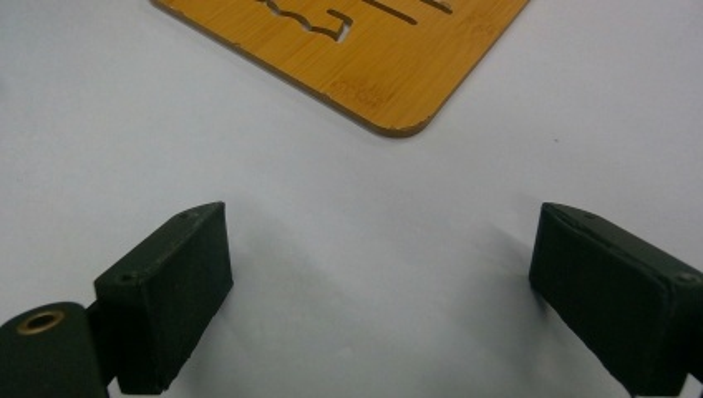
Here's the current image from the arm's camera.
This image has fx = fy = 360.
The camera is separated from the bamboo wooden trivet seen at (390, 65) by 5 inches.
